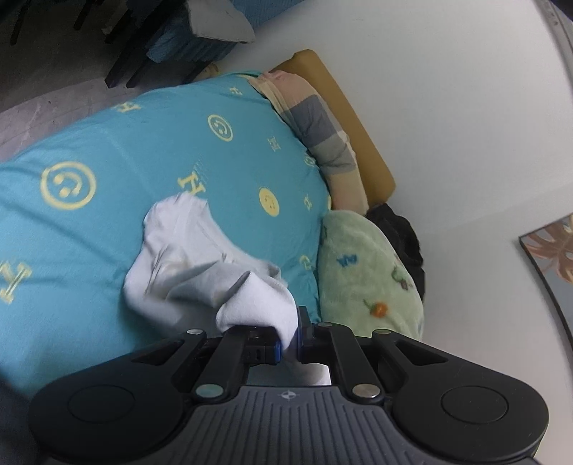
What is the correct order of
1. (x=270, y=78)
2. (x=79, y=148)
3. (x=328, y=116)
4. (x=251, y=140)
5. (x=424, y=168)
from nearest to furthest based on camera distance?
(x=79, y=148), (x=251, y=140), (x=270, y=78), (x=328, y=116), (x=424, y=168)

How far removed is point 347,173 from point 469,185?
81.0 cm

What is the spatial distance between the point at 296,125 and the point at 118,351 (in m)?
0.83

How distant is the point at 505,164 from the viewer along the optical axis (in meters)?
1.03

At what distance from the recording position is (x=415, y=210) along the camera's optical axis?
136.9cm

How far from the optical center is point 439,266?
121.4cm

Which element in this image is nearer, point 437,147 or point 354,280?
point 354,280

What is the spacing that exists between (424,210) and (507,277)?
24.29 inches

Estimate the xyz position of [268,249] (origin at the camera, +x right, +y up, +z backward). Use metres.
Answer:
(-0.042, 0.000, -0.537)

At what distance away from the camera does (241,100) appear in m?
0.64

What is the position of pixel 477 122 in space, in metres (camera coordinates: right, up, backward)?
(0.947, 0.642, -0.977)

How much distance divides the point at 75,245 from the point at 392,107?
1.33 metres

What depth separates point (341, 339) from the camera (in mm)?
94

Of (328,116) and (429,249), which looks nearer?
(328,116)

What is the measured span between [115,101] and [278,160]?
0.69 meters

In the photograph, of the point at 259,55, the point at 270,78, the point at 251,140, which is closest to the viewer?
the point at 251,140

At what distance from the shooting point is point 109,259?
0.26 meters

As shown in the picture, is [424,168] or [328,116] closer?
[328,116]

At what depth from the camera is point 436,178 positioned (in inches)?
48.38

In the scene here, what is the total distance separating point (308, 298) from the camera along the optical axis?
646 mm

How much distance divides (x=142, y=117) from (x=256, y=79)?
51.6 cm

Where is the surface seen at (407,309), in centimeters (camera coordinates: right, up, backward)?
(29.7, -15.2, -61.7)

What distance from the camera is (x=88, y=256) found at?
9.46 inches
